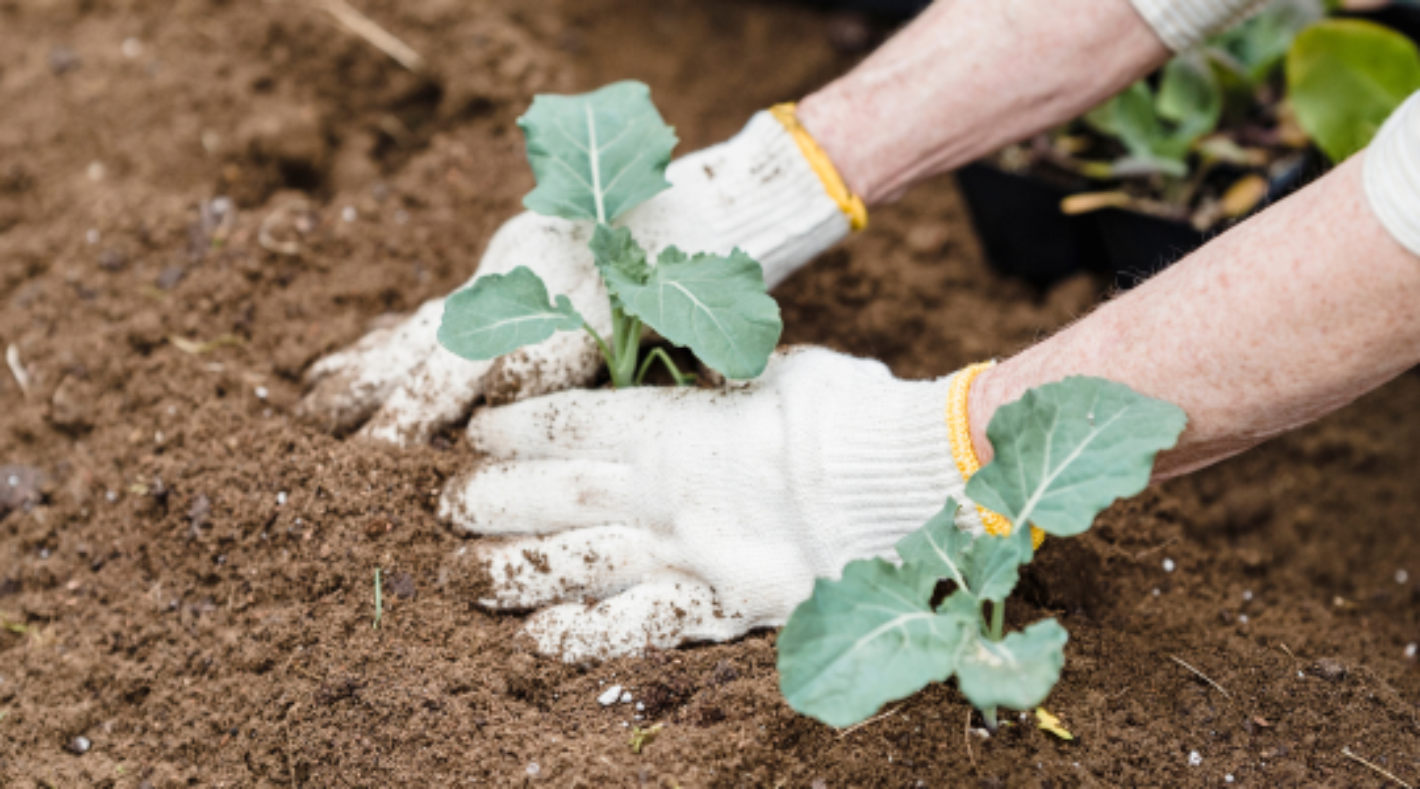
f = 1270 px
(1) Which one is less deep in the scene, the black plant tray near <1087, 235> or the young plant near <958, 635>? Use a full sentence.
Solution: Of the two, the black plant tray near <1087, 235> and the young plant near <958, 635>, the one nearest the camera is the young plant.
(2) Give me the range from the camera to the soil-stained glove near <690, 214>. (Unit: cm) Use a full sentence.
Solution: Measured from the camera, the soil-stained glove near <690, 214> is 50.1 centimeters away.
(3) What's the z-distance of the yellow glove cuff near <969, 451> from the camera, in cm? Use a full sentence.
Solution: In camera coordinates, the yellow glove cuff near <969, 451> has a depth of 42.2 centimeters.
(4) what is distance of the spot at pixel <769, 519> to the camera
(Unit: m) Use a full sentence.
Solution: From the viewpoint of this photo, the spot at pixel <769, 519> is 0.443 meters away.
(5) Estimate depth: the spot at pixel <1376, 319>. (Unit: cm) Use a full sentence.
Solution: The estimated depth of the spot at pixel <1376, 319> from the camera is 36.5 centimeters.
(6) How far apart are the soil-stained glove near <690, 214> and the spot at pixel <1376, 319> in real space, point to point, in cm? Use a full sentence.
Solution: The spot at pixel <1376, 319> lies at a distance from the soil-stained glove near <690, 214> of about 24.7 centimeters.
